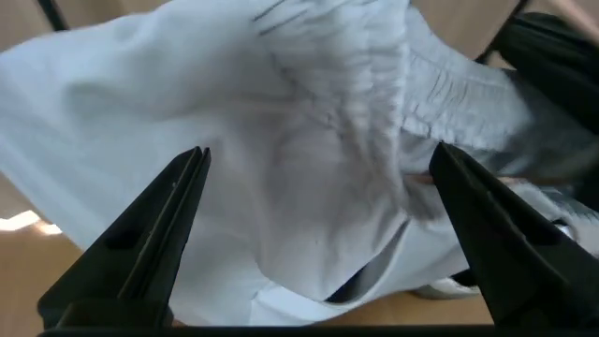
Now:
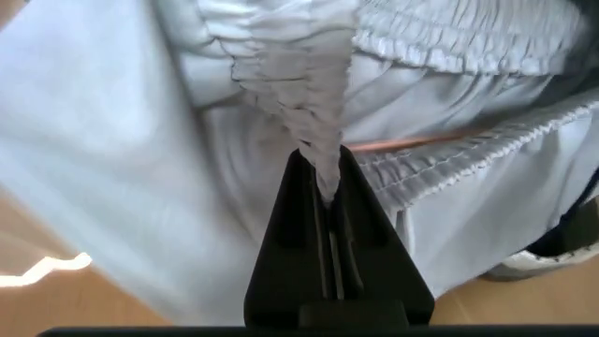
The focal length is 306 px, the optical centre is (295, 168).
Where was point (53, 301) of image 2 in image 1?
out of view
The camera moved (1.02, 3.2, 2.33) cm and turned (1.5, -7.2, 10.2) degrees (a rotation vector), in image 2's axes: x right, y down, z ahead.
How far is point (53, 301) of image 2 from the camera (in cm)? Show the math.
In image 1: out of view, so can't triangulate
Estimated depth ≈ 118.9 cm
